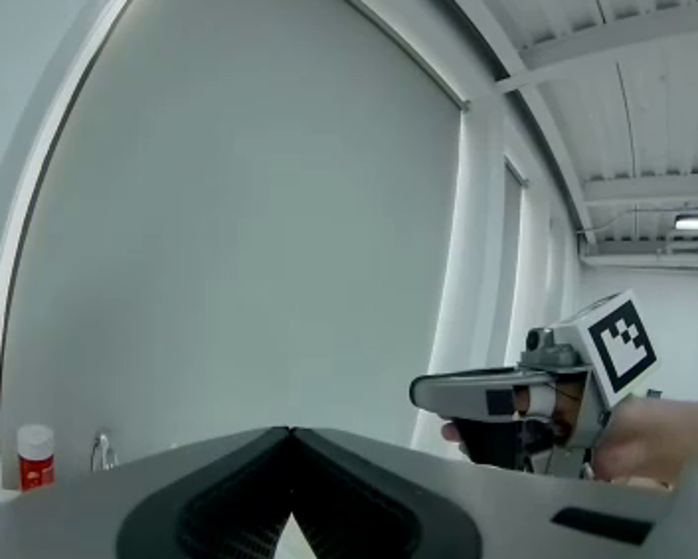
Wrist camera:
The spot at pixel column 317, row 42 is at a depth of 89.1 cm.
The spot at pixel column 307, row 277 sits 88.2 cm from the camera.
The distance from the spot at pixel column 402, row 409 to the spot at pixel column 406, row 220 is 79.9 cm.
